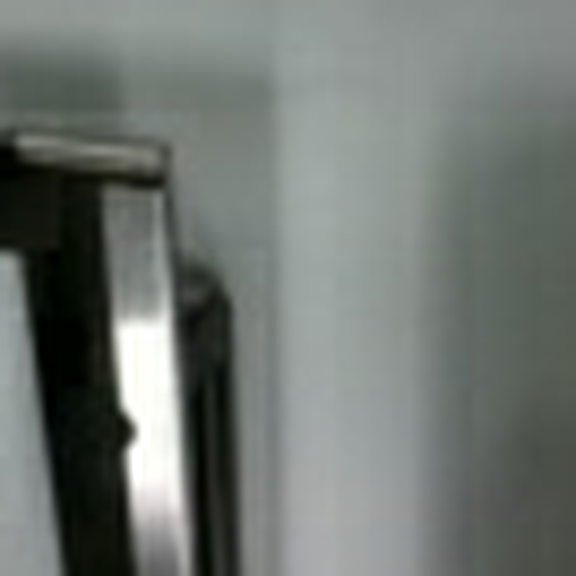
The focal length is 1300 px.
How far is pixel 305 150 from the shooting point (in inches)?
11.11

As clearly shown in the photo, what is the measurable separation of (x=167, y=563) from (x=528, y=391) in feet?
0.307

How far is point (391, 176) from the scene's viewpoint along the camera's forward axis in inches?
11.14

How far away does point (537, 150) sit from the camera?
0.905 ft

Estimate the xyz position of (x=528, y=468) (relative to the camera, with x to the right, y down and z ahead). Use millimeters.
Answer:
(59, 44, 319)

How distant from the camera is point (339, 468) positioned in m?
0.327

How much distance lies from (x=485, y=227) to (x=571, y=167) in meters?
0.023

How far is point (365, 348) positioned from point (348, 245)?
2.8 centimetres

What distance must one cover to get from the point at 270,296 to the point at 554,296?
65 millimetres

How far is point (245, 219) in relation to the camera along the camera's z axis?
293 millimetres

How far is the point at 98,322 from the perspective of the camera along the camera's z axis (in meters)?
0.251

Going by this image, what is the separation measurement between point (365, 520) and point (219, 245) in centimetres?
8.6

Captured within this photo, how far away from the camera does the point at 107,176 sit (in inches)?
9.19

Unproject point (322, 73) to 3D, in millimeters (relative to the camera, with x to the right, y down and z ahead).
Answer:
(7, -45, 272)

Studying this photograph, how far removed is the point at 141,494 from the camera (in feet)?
0.887

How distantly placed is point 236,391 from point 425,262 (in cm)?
6.0

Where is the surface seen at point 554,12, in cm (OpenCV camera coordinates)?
(5.4, -5.6, 26.0)

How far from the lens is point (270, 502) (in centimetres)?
33.7
